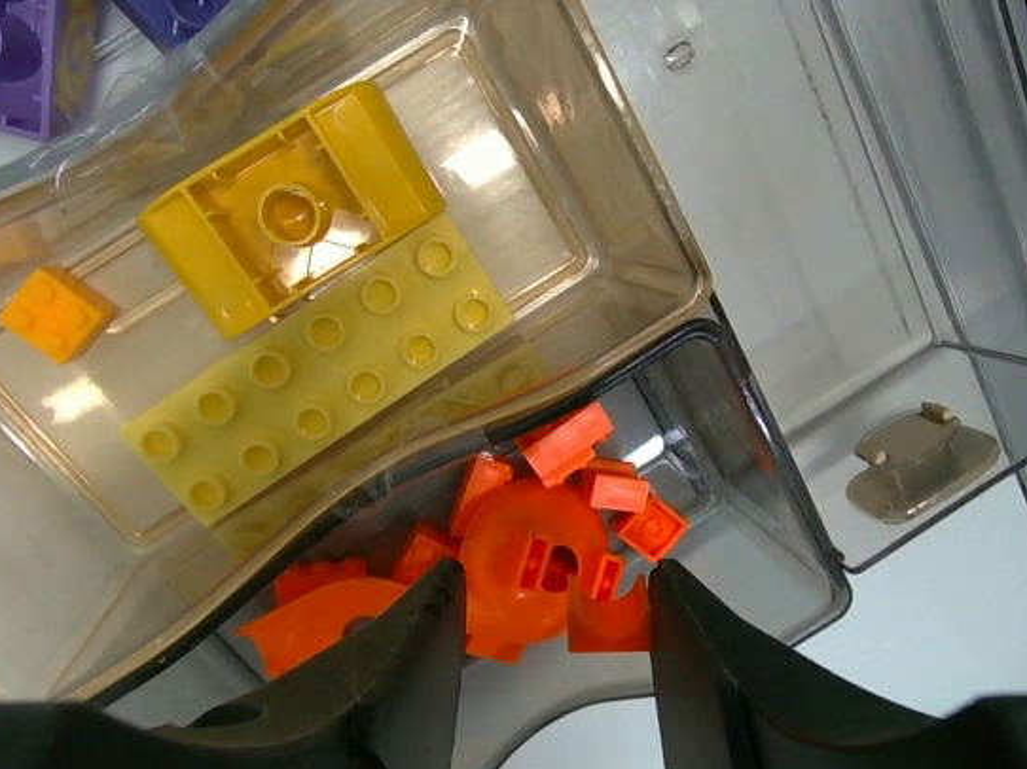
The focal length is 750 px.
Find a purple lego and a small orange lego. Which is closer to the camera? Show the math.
Purple lego: at (19, 52), depth ≈ 14.1 cm
Small orange lego: at (487, 474), depth ≈ 19.8 cm
Depths: 14.1 < 19.8
Closer to the camera: purple lego
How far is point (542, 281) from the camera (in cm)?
19.5
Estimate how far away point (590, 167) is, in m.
0.16
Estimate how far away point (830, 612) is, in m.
0.17
